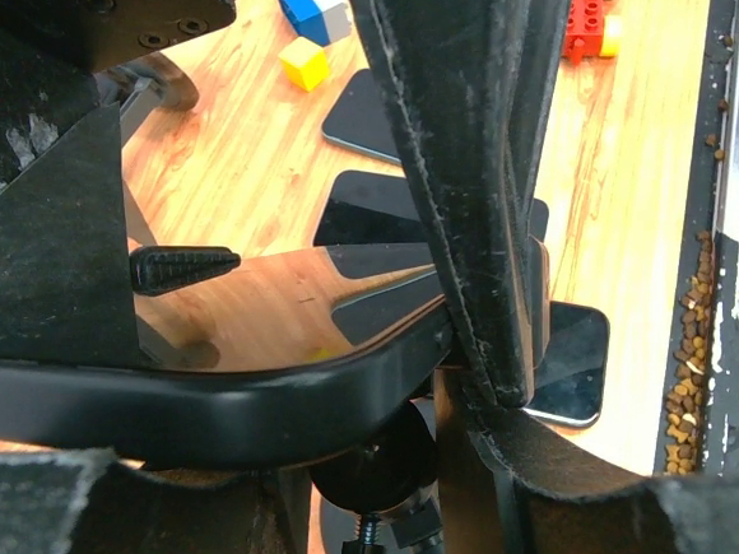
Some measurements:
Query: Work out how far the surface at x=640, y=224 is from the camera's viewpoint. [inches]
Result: The distance from the camera to the surface at x=640, y=224 is 13.4in.
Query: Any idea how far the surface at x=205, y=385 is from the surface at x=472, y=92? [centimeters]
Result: The surface at x=205, y=385 and the surface at x=472, y=92 are 4.3cm apart.
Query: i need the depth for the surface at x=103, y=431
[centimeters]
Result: The distance from the camera to the surface at x=103, y=431 is 6.5cm.
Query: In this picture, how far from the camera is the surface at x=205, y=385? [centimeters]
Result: The depth of the surface at x=205, y=385 is 6.2cm.
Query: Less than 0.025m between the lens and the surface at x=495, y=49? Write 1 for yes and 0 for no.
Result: 0
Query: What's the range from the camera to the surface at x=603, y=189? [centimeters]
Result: In camera coordinates, the surface at x=603, y=189 has a depth of 35.6cm.
